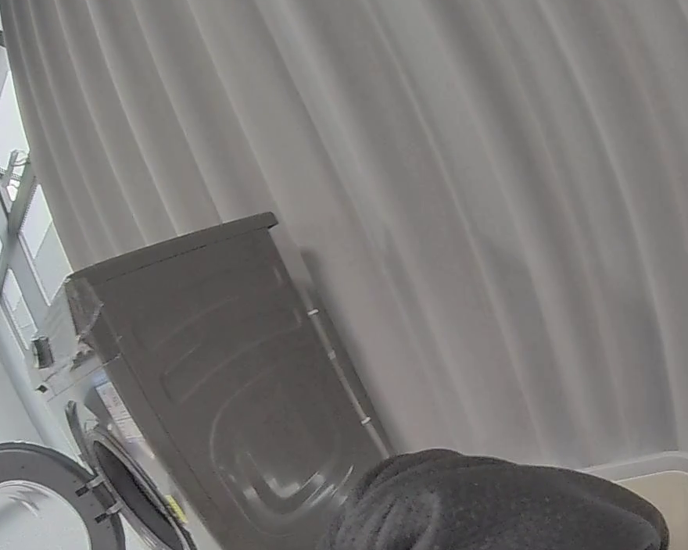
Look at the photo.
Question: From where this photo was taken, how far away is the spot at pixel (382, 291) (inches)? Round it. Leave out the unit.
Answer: 35

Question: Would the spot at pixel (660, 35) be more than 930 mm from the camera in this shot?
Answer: nope

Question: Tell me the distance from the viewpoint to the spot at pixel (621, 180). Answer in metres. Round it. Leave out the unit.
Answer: 0.53

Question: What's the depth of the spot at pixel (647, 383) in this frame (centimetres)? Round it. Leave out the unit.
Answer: 59

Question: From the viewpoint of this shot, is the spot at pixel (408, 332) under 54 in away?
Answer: yep

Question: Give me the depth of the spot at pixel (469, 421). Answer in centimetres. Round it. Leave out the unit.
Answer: 80

